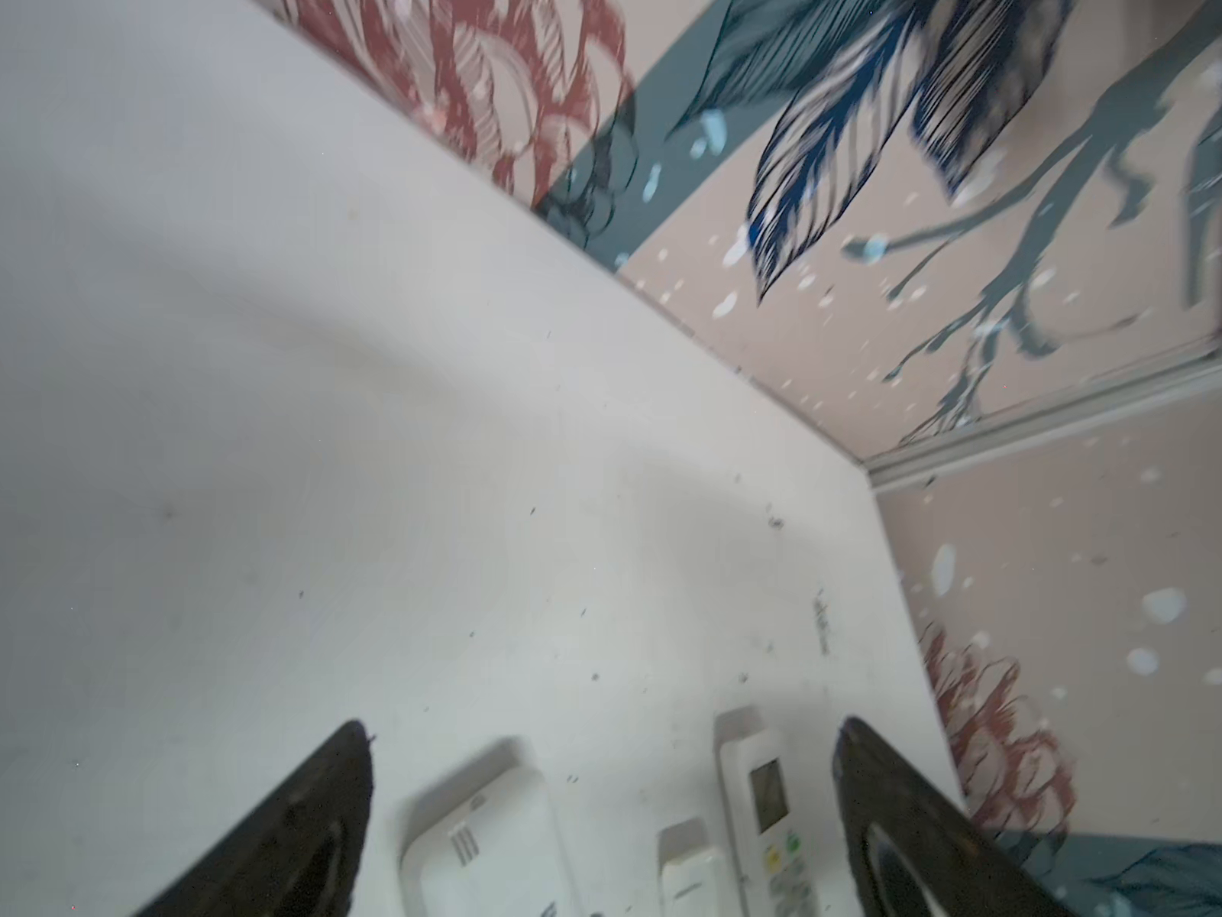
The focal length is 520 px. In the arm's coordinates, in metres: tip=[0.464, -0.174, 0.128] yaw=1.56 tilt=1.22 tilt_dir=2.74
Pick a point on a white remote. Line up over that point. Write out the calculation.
White remote: at (753, 772)
Where the gripper would land: (331, 777)
Offset right in the image ~ 0.221 m
Offset up in the image ~ 0.008 m
Image right, in the arm's axes = (cos(yaw), sin(yaw)) = (cos(1.56), sin(1.56)) = (0.011, 1.000)
Image up, in the arm's axes = (-sin(yaw), cos(yaw)) = (-1.000, 0.011)
Move = offset right * image right + offset up * image up = 0.221 * (0.011, 1.000) + 0.008 * (-1.000, 0.011) = (-0.006, 0.221) m
New position = tip + move = (0.464, -0.174) + (-0.006, 0.221) = (0.458, 0.047) m
Length of the move = sqrt((-0.006)**2 + 0.221**2) = 0.221 m
Already lined up (within 0.02 m)? 0.221 >= 0.02, so no
